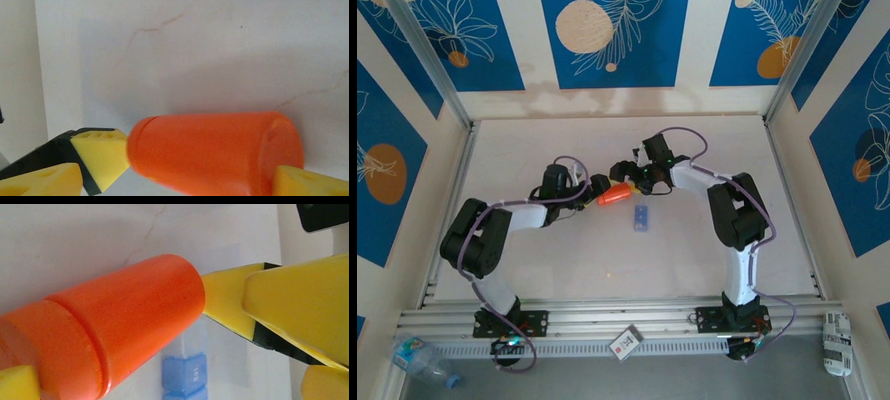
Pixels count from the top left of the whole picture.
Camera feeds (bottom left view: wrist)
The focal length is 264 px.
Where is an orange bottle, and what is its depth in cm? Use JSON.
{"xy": [108, 331], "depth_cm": 10.9}
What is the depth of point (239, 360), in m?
0.36
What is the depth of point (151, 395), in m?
0.20
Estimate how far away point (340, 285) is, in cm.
7.7
